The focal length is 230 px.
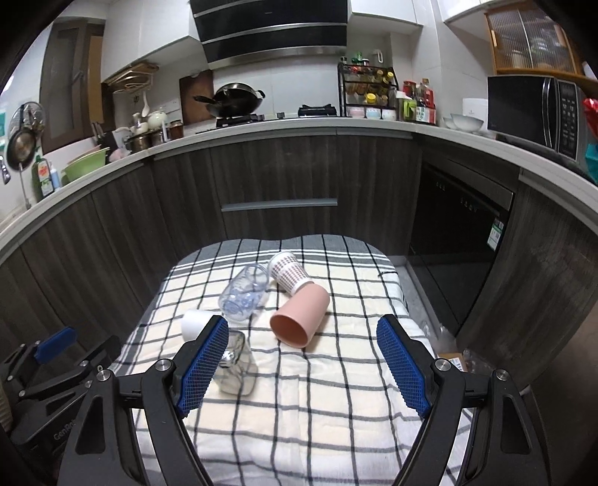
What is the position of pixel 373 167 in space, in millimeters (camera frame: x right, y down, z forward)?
(329, -412, 975)

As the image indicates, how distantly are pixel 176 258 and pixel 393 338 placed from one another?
1.467 metres

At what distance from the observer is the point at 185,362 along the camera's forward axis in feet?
0.244

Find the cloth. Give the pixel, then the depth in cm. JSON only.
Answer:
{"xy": [318, 411], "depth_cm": 27.2}

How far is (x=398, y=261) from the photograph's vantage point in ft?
4.089

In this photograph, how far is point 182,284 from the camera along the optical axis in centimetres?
52.7

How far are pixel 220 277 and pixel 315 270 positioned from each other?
23.4 cm

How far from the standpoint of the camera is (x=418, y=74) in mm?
932

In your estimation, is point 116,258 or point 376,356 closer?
point 376,356

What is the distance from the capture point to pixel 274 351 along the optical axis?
1.199ft

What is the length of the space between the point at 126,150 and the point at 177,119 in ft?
1.472

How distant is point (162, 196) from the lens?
1.082 metres

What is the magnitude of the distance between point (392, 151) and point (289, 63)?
0.943 metres

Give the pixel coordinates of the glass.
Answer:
(237, 365)

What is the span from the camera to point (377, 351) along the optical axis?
0.350 m

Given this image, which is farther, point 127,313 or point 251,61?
point 251,61

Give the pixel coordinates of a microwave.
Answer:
(538,112)

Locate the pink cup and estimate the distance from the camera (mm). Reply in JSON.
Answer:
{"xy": [299, 314], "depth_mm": 347}

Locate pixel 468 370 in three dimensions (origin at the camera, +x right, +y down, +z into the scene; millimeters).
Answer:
(505, 346, 501)

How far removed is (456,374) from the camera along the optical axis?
0.063m
